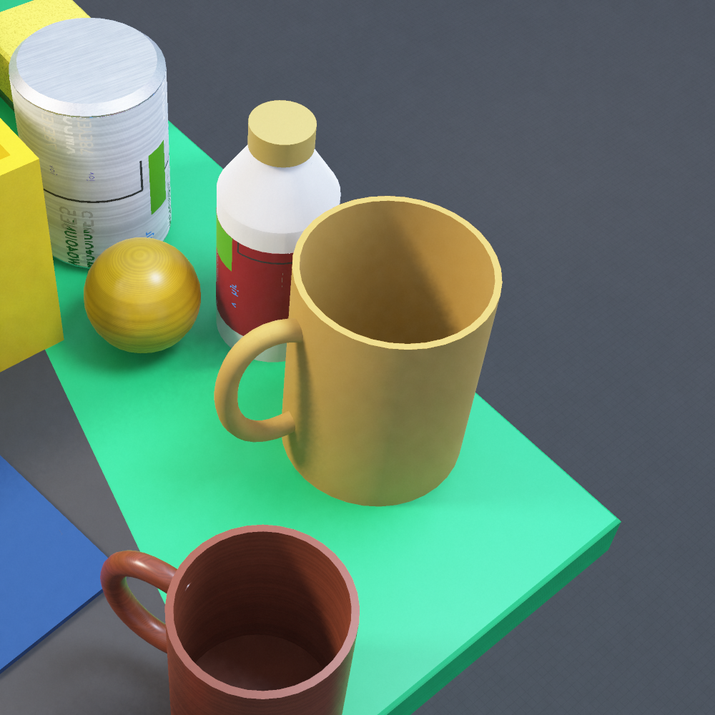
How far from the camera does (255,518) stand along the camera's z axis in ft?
1.90

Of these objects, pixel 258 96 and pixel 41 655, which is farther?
pixel 258 96

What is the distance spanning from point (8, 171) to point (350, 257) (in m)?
0.15

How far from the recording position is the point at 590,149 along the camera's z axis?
1.84 m

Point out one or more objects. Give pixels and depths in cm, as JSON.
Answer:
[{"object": "mug", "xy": [247, 622], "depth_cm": 52.9}, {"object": "ball", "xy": [141, 295], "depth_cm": 59.4}]

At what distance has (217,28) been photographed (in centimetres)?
195.1

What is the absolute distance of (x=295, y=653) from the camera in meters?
0.53

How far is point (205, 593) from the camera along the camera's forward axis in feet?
1.62

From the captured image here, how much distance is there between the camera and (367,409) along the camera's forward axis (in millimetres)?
534

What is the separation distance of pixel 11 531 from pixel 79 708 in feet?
0.29

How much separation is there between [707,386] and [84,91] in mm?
1143

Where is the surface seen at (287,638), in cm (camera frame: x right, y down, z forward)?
(-2.9, 11.8, 53.6)

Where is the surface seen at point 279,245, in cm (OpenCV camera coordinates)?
(-3.5, -5.1, 57.6)

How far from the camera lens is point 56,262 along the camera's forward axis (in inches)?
26.37

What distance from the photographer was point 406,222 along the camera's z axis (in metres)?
0.57

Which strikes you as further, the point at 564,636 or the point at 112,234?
the point at 564,636

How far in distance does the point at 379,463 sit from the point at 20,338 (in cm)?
18.8

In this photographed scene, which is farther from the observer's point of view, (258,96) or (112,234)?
(258,96)
